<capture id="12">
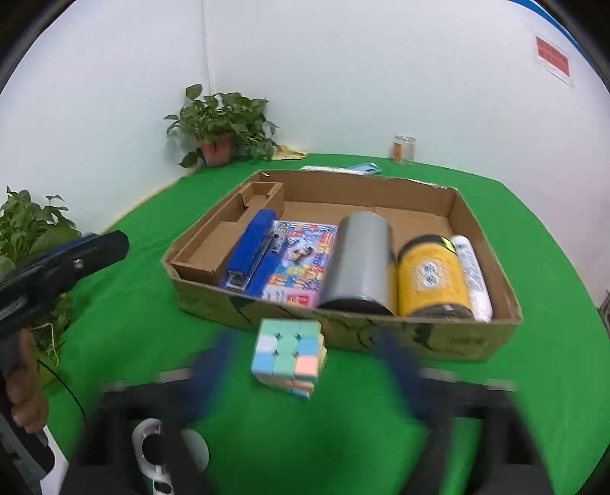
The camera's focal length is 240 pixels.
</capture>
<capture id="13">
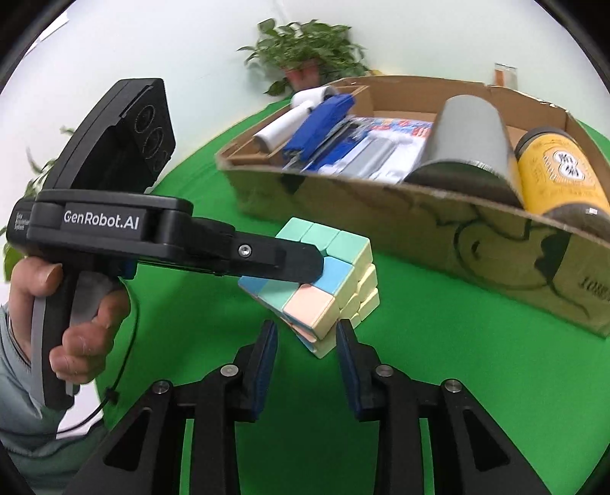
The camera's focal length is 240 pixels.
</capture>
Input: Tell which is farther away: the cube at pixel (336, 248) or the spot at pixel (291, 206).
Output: The spot at pixel (291, 206).
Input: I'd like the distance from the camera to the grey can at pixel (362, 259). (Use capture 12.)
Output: 9.9in.
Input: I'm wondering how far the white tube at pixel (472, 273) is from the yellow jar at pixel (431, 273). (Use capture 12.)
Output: 4.0in.
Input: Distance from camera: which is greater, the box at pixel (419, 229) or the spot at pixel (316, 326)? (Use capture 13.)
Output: The box at pixel (419, 229).
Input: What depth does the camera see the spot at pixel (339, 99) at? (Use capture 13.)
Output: 7.1in.
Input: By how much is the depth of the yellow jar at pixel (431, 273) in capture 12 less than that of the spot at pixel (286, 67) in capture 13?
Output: 18.0in.
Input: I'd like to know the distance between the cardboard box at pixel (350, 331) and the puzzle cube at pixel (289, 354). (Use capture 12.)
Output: 2.7in.
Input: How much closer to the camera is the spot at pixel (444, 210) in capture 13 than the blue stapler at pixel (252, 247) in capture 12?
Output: 7.6in.
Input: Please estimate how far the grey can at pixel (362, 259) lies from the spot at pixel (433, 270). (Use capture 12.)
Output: 3.1in.
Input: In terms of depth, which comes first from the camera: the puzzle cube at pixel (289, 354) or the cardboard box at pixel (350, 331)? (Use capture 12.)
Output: The puzzle cube.
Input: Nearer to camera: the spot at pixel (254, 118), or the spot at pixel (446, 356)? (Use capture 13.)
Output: The spot at pixel (446, 356).
